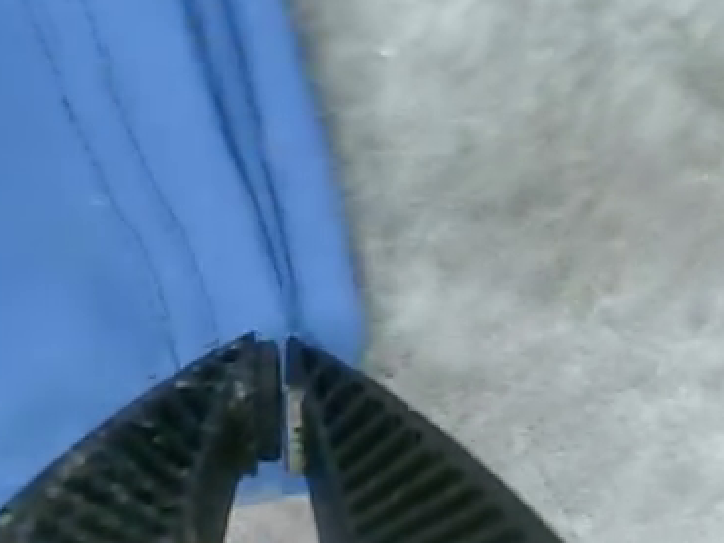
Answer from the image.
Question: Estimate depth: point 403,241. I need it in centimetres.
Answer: 15.3cm.

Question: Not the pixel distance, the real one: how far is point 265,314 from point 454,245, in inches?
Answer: 1.4in.

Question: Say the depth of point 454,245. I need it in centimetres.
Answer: 15.4cm.

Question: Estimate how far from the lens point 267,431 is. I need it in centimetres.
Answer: 12.5cm.

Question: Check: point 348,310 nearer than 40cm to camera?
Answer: Yes.

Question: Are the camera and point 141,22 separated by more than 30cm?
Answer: No.

